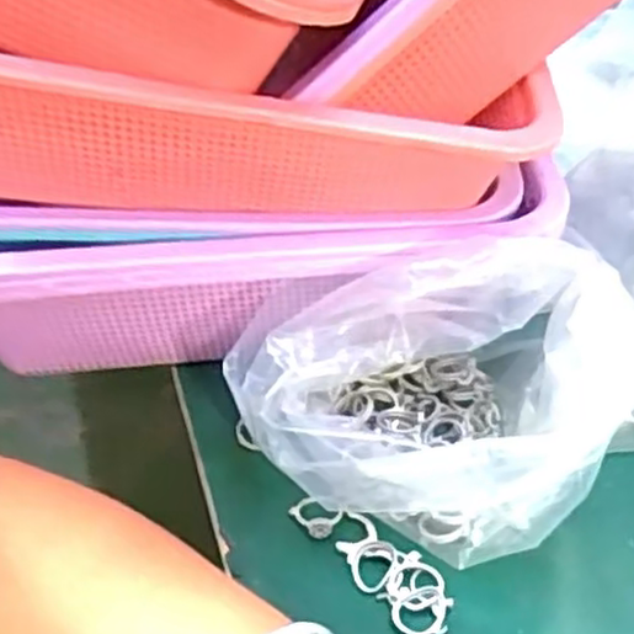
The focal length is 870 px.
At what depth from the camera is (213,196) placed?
15.35 inches

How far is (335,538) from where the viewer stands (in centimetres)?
36.9

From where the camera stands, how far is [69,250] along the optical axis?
1.251 ft

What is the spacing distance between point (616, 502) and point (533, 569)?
5.9 centimetres

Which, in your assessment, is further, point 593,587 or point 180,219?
point 180,219

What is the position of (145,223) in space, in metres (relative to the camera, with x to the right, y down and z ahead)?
(-0.071, -0.037, 0.391)

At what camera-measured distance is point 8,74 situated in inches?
13.08

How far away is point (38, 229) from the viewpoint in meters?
0.393

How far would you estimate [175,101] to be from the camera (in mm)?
337

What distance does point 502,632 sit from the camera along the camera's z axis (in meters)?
0.331

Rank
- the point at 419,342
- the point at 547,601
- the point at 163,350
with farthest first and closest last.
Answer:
the point at 163,350 → the point at 419,342 → the point at 547,601

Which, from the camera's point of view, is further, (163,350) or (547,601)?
(163,350)

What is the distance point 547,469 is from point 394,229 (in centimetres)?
12.5

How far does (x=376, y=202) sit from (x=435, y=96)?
0.163 feet

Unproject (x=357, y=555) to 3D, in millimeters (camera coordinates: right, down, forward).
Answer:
(17, 102, 360)

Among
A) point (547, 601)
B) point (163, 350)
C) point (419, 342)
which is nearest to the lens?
point (547, 601)

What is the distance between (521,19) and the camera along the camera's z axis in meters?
0.367

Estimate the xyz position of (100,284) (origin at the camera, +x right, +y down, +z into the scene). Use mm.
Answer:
(-88, -11, 380)

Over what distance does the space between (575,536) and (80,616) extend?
0.730 feet

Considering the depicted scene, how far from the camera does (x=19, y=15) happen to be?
0.343 meters

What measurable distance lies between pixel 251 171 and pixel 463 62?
0.097 meters

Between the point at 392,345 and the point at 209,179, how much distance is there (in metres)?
0.101
